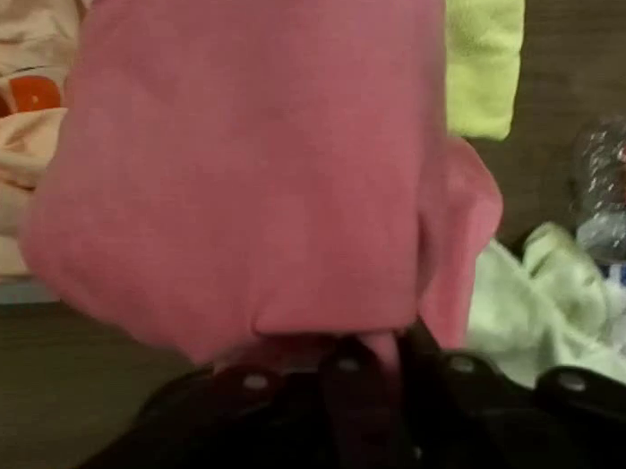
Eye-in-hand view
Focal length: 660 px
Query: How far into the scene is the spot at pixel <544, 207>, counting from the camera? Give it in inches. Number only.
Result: 23.3
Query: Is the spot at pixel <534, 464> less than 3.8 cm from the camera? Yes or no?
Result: No.
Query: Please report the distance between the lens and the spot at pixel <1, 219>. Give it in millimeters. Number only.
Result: 384
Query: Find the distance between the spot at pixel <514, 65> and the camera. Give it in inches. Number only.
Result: 17.7
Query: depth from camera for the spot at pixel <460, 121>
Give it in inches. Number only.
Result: 18.0
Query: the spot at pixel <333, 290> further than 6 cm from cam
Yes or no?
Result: Yes.
